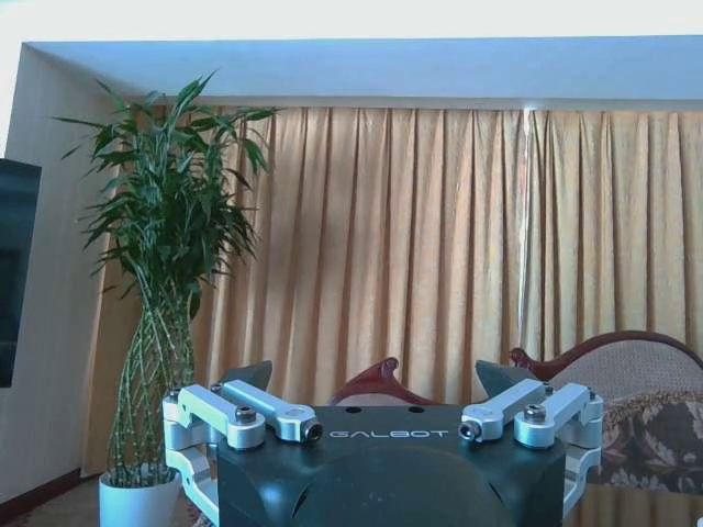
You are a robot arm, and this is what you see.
### From this vantage point, how far off is point x=204, y=214, in centimetres? No need to be exact. Write numbers in words.
one hundred ninety-two centimetres

### How far is it from point x=204, y=214 over to point x=594, y=187, in centimetres? No need to be exact. Write numbers in words.
two hundred seventeen centimetres

### What is the depth value of point x=103, y=34, in centimetres? No need to be exact. Write numbers in words.
two hundred one centimetres

### For this image, determine the depth of point x=70, y=284. (in centimetres) No need to be exact. Write numbers in words.
two hundred forty-three centimetres

### Depth reading at point x=594, y=187, in centimetres? No need to be exact. Write numbers in words.
two hundred fifty-two centimetres

